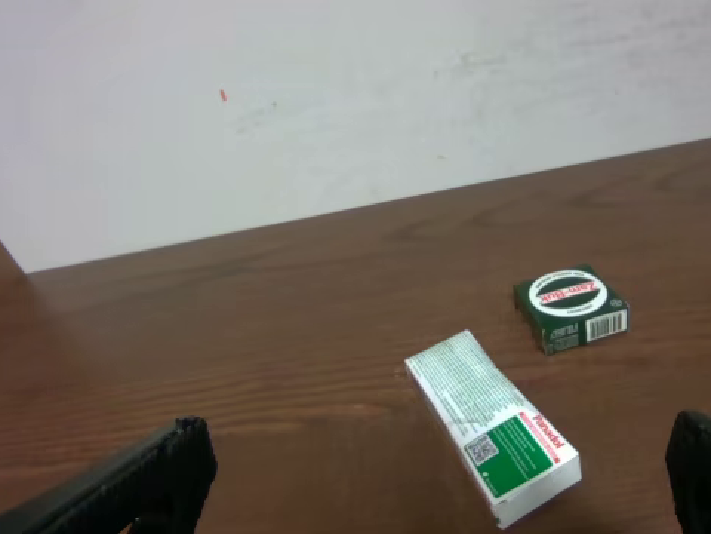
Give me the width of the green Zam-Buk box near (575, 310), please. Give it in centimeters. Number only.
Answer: 6.5
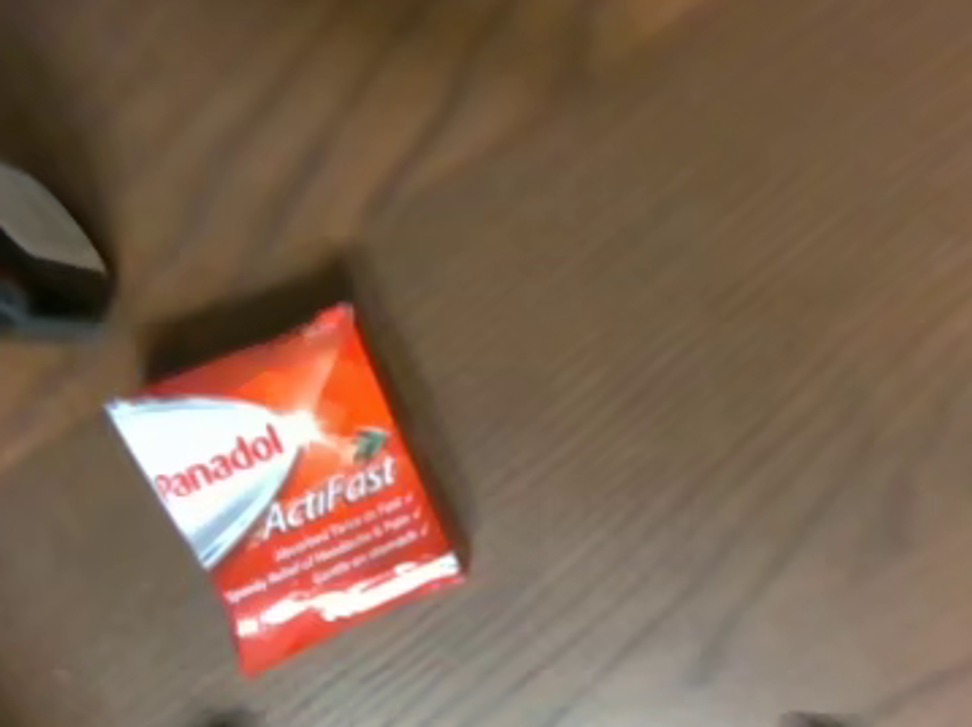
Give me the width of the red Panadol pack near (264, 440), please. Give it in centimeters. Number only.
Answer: 6.3
